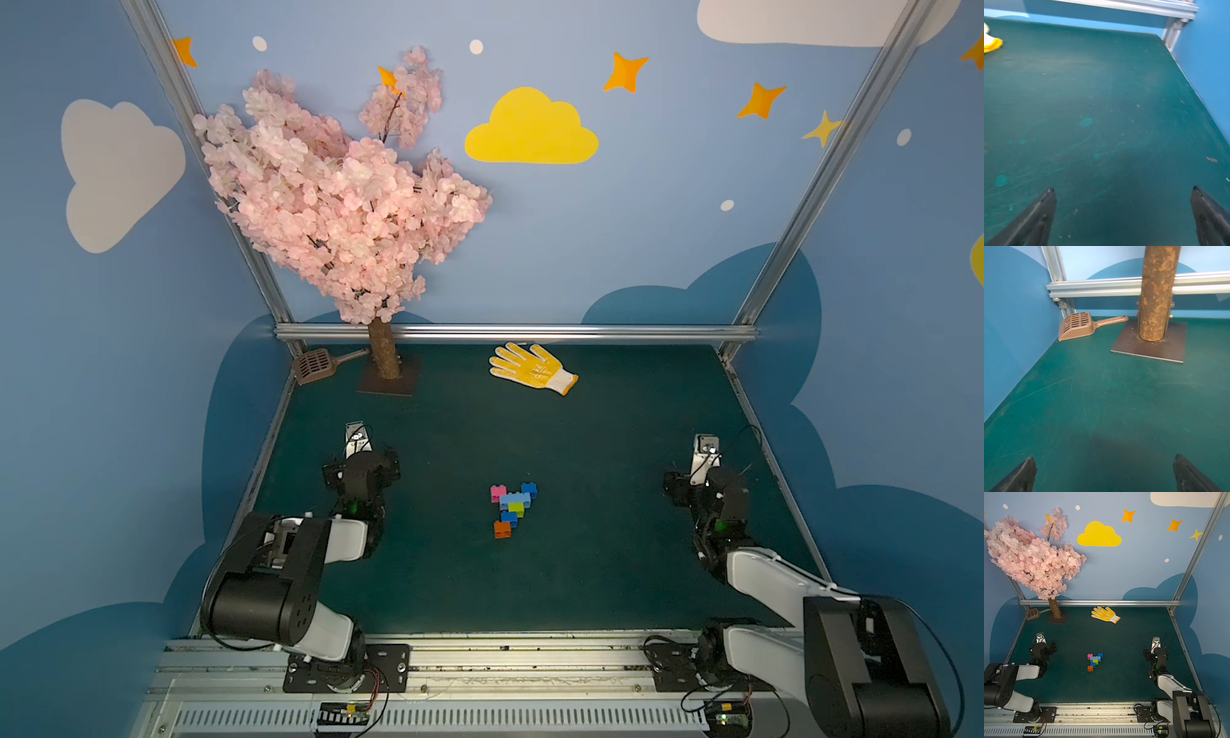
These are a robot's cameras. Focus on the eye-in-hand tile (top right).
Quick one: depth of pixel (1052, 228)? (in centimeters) approximately 16.0cm
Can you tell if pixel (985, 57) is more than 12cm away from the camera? yes
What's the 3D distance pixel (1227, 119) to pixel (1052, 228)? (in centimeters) approximately 34.6cm
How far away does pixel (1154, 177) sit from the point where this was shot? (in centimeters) approximately 20.1cm
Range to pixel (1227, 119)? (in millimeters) approximately 283mm
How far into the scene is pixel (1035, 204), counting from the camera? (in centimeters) approximately 7.7cm
